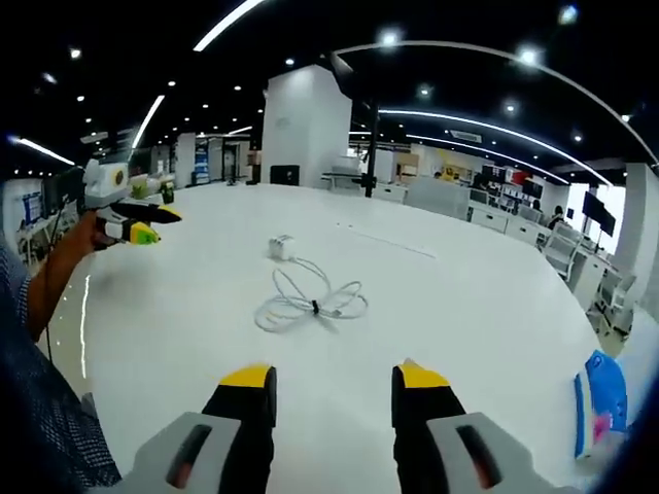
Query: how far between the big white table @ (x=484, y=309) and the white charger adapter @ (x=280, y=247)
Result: 35.0 cm
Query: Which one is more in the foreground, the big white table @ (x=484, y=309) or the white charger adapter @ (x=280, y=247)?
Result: the big white table
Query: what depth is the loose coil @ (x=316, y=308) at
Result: 24.4 cm
